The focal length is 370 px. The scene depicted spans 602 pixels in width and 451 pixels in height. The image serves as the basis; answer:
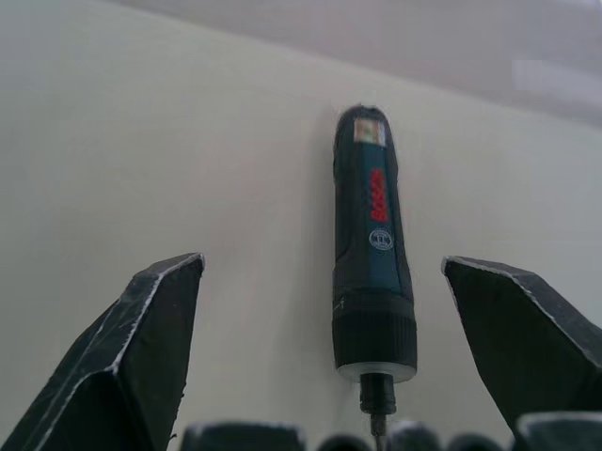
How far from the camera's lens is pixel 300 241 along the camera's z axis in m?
0.21

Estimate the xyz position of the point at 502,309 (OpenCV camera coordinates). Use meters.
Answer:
(0.042, 0.018, 0.076)

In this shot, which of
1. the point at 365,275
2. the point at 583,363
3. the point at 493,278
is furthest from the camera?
the point at 365,275

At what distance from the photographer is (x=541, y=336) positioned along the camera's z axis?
0.07 m

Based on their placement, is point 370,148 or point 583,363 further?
point 370,148

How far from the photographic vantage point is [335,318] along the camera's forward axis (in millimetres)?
157

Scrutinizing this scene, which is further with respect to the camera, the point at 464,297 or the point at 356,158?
the point at 356,158

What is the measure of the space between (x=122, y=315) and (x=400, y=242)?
0.13m

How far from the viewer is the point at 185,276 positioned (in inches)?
3.45

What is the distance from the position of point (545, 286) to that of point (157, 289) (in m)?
0.07

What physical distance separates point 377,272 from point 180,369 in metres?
0.10

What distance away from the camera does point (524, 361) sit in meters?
0.07

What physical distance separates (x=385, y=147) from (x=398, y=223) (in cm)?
5.2

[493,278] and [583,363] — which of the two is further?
[493,278]

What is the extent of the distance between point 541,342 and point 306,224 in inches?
6.14

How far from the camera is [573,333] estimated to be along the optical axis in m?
0.06

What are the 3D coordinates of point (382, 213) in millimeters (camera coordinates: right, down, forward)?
(39, -4, 179)

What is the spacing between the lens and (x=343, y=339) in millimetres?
149

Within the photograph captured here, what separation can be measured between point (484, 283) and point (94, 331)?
80 mm

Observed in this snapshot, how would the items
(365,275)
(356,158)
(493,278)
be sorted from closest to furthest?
(493,278), (365,275), (356,158)

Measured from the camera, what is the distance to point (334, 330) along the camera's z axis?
0.16 m

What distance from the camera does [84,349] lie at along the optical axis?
0.194 feet

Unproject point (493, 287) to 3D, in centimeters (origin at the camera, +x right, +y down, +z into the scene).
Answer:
(4.2, 1.4, 8.0)
